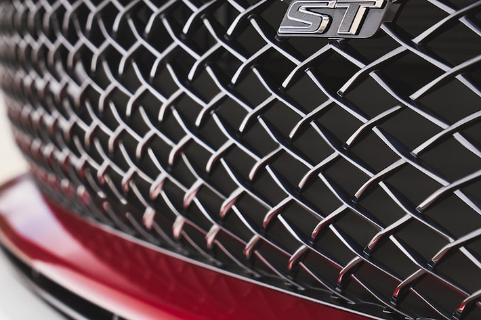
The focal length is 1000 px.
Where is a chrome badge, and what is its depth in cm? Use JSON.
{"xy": [336, 17], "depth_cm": 71.2}
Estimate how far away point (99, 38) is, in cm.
75.4
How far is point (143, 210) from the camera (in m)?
0.750
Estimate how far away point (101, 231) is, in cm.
75.9
